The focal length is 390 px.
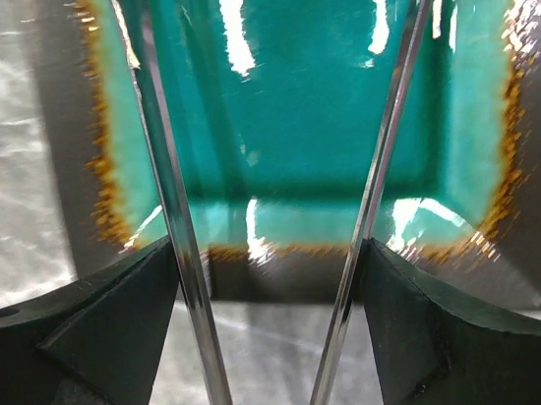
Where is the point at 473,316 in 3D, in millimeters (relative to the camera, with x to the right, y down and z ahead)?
(39, 22, 73)

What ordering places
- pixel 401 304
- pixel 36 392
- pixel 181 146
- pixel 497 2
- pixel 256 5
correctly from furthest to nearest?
pixel 181 146
pixel 256 5
pixel 497 2
pixel 401 304
pixel 36 392

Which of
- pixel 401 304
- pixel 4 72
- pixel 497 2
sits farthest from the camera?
pixel 4 72

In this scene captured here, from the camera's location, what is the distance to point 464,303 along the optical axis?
8.2 cm

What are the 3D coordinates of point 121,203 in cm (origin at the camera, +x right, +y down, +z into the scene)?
(-6.8, 0.1, 17.7)

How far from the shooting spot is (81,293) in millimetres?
91

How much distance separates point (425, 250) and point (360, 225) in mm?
28

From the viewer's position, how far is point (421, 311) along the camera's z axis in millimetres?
80

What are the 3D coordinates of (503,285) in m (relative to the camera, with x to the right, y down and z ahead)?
(0.091, 0.032, 0.148)

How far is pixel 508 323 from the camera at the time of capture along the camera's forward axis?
6.6cm

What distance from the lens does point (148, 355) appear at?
0.116 metres

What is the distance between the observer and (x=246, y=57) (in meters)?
0.155

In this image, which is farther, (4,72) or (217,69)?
(4,72)

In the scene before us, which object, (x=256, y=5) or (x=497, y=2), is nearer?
(x=497, y=2)

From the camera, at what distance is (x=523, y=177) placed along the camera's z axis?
0.455 ft

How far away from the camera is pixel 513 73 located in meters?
0.131

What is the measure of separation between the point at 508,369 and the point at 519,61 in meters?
0.120

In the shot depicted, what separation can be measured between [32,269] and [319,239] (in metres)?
0.166

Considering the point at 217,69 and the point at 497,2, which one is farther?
the point at 217,69

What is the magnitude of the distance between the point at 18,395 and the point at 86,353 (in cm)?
1.8

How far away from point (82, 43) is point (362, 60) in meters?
0.114

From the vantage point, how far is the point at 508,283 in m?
0.147

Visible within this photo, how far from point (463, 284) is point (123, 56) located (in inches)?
6.59
